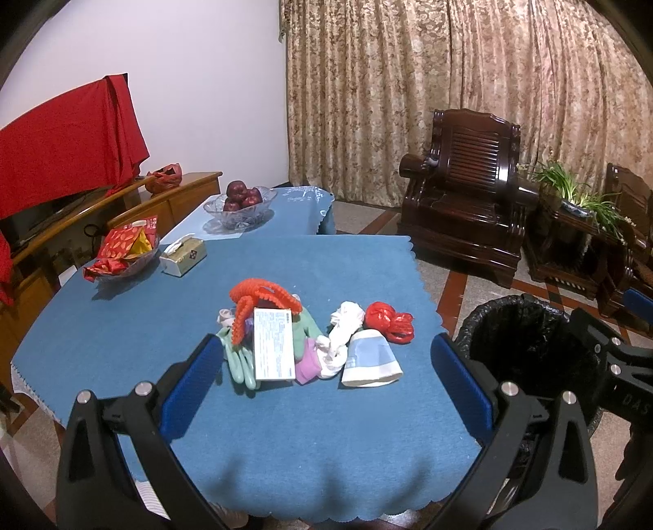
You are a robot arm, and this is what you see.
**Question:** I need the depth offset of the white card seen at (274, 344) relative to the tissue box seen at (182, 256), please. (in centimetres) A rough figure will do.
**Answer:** -25 centimeters.

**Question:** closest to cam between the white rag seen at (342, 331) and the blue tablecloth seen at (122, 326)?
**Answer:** The white rag.

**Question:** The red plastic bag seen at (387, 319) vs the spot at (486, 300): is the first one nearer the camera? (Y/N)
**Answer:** Y.

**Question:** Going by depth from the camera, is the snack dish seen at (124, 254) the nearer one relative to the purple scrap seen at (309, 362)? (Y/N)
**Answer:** N.

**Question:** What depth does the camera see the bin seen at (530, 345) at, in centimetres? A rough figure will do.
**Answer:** 39 centimeters.

